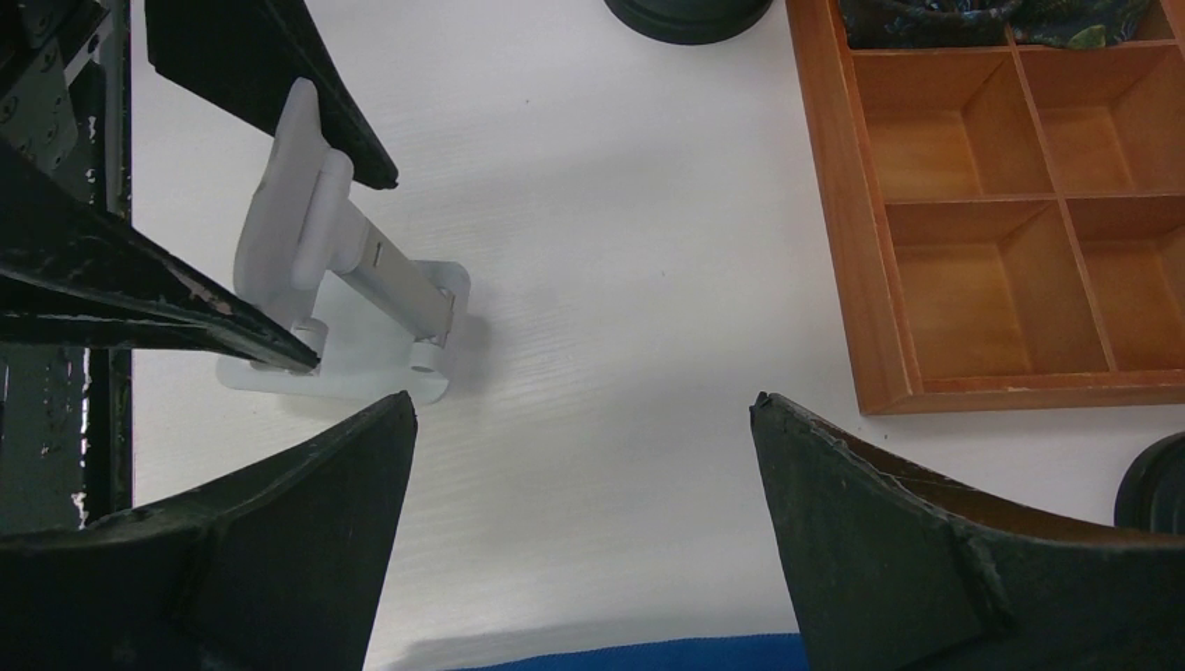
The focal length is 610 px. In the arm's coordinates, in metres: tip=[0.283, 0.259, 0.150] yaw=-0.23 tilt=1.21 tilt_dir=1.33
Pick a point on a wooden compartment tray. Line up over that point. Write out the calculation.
Wooden compartment tray: pixel (1001, 150)
Where the gripper would land: (578, 470)
Gap right in the picture ~ 0.219 m
Gap up in the picture ~ 0.158 m
Picture right, in the arm's axes = (cos(yaw), sin(yaw)) = (cos(-0.23), sin(-0.23)) = (0.974, -0.228)
Picture up, in the arm's axes = (-sin(yaw), cos(yaw)) = (0.228, 0.974)
Move = gap right * picture right + gap up * picture up = 0.219 * (0.974, -0.228) + 0.158 * (0.228, 0.974) = (0.249, 0.104) m
Target = tip + move = (0.283, 0.259) + (0.249, 0.104) = (0.532, 0.363) m
Distance to move = sqrt(0.249**2 + 0.104**2) = 0.270 m
Lined up before moving (within 0.02 m)? 0.270 >= 0.02, so no
